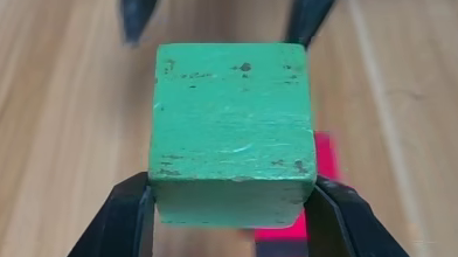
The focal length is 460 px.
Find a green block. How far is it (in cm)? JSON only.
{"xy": [234, 148], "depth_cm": 10.6}
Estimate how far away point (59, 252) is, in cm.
24.6
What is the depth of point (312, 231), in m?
0.11
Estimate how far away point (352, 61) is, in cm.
31.0
